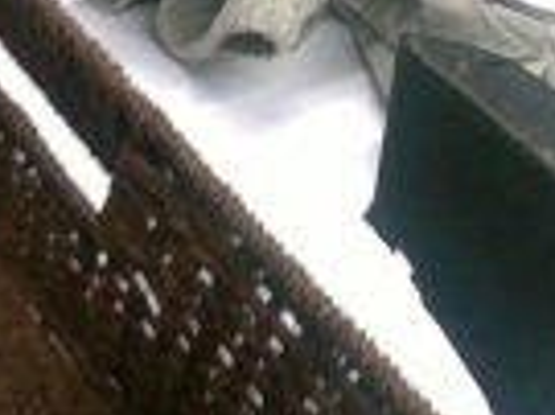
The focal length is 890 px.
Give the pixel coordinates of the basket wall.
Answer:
(191,302)

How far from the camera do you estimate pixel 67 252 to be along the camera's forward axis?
27.8cm

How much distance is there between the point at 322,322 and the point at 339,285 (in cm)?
16.5

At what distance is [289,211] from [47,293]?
12.3 centimetres

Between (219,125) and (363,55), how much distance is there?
10.8 cm

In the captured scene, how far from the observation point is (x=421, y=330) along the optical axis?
1.192 ft

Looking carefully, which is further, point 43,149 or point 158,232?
point 43,149

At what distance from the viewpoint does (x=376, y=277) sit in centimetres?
37.5

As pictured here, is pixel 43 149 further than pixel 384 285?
No

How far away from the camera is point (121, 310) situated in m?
0.265

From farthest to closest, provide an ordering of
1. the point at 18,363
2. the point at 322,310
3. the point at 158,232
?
the point at 18,363, the point at 158,232, the point at 322,310

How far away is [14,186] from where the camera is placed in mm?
291

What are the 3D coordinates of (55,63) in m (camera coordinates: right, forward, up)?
(-0.063, 0.244, 0.041)

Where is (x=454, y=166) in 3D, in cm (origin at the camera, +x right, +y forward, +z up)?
(1.8, 10.1, 0.5)

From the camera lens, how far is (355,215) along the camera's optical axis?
0.394 meters

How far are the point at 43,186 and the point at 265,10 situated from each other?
15.0 cm

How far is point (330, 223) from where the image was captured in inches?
15.24

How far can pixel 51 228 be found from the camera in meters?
0.281
